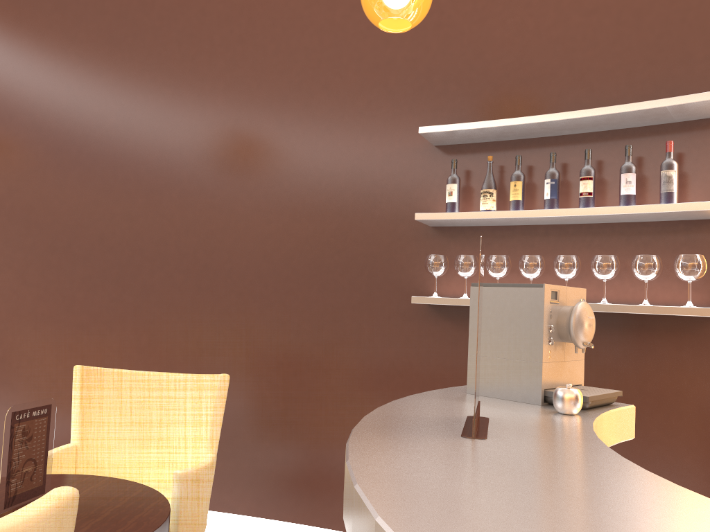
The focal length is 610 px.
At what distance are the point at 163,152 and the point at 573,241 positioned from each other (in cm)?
248

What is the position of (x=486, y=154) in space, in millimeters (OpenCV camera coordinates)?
(690, -588, 3230)

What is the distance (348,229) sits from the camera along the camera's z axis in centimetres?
351

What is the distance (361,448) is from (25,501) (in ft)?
4.29

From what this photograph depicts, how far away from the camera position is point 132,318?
3.80 meters

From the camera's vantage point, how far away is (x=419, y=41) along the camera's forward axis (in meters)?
3.44

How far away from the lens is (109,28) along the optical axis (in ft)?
13.0

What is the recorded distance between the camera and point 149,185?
3.85 m

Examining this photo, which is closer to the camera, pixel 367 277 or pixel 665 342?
pixel 665 342

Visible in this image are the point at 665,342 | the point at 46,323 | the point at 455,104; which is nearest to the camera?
the point at 665,342

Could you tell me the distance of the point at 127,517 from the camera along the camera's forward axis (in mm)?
1865

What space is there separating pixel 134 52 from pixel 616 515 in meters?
3.95

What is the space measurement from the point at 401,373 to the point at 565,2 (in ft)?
6.85

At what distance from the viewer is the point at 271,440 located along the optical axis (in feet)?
11.7

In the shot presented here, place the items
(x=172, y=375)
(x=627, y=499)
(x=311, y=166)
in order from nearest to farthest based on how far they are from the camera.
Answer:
1. (x=627, y=499)
2. (x=172, y=375)
3. (x=311, y=166)

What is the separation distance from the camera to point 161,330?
148 inches

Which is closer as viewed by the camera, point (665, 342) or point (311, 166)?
point (665, 342)

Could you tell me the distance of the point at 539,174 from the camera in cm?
309

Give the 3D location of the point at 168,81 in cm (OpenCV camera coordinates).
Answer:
(-118, -116, 387)

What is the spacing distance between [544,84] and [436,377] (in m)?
1.61

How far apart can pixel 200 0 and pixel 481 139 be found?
80.1 inches

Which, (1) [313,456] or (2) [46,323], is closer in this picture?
(1) [313,456]

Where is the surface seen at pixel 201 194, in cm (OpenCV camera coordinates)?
(-94, -44, 378)
